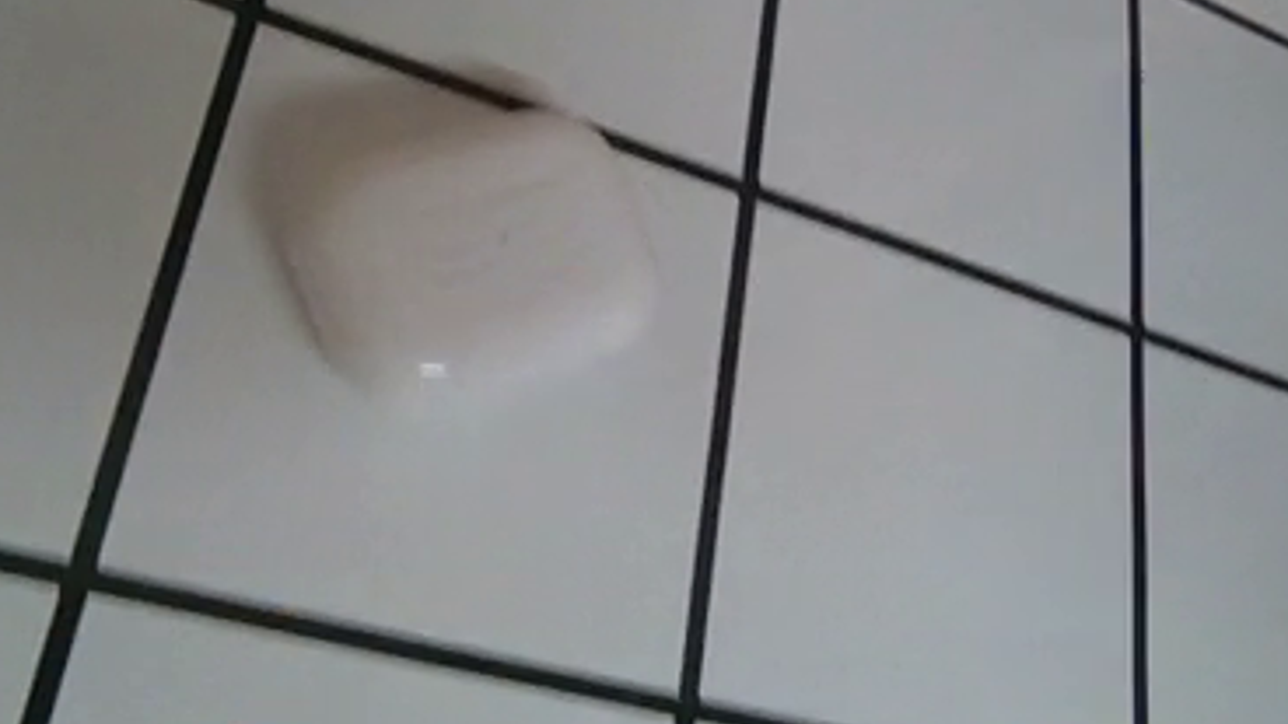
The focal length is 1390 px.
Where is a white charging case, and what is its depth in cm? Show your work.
Pixel: (474, 260)
Edge pixels: (310, 313), (634, 210)
Size in pixels = sqrt((634 - 310)^2 + (313 - 210)^2) = 340 px
Real size: about 5.7 cm
Distance from the camera = focal length * real size / size in pixels = 1390 * 5.7 / 340 = 23.3 cm
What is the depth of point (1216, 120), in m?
0.343
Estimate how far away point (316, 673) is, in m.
0.210
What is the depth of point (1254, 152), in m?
0.346
